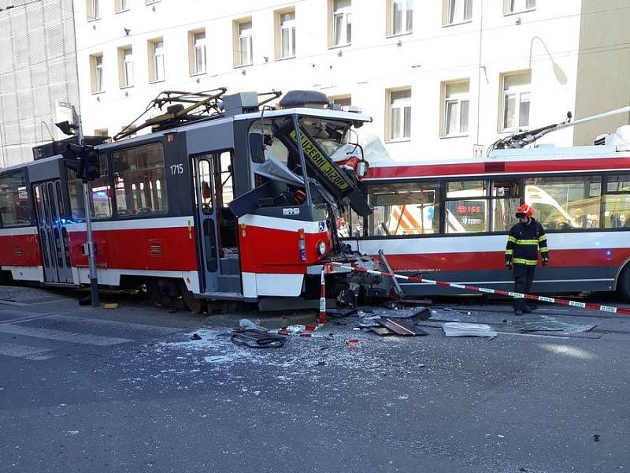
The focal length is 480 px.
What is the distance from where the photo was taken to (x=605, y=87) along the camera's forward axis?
14523 millimetres

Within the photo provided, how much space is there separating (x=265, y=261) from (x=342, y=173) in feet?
6.35

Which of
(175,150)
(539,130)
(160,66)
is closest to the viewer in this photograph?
(175,150)

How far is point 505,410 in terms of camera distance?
4.31 meters

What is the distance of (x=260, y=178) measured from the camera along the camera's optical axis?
23.5ft

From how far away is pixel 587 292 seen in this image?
9234mm

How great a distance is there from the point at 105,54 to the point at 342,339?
23050 mm

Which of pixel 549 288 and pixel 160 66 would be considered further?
pixel 160 66

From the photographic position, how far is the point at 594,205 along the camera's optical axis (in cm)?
877

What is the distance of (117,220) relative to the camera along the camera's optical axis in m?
9.20

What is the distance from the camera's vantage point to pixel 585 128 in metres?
14.2

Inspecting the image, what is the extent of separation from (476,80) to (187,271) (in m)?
11.5

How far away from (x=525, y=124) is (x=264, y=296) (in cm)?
1134

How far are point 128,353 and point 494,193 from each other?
6.69 m

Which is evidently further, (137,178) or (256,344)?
(137,178)

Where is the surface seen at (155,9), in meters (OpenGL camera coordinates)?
(-7.26, 10.35, -22.00)

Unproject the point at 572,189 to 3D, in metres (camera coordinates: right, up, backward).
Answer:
(4.68, 0.85, -8.80)

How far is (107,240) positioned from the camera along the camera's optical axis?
943 cm

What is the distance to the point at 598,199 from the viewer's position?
345 inches

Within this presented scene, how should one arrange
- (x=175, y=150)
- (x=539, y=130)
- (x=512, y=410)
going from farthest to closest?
(x=539, y=130)
(x=175, y=150)
(x=512, y=410)

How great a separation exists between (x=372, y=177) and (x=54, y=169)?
6.95 m

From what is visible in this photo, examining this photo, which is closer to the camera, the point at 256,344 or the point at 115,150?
the point at 256,344

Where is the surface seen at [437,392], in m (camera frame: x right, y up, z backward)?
(1.20, -1.54, -4.75)
